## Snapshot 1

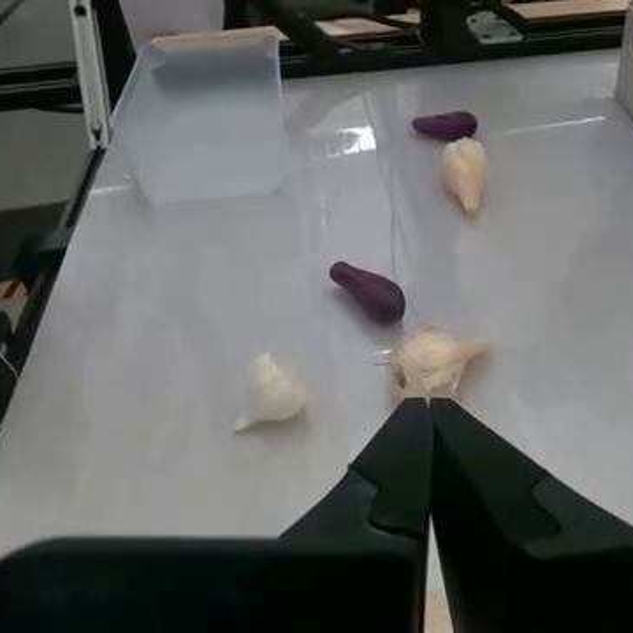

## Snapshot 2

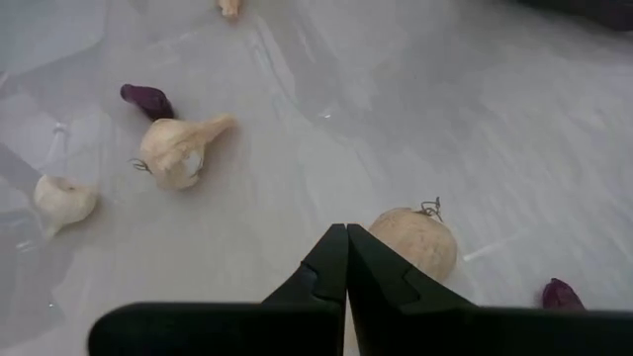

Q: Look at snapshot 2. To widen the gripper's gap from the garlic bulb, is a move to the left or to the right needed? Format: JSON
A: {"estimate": "right"}
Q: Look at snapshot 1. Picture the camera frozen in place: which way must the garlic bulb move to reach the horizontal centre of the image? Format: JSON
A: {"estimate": "left"}
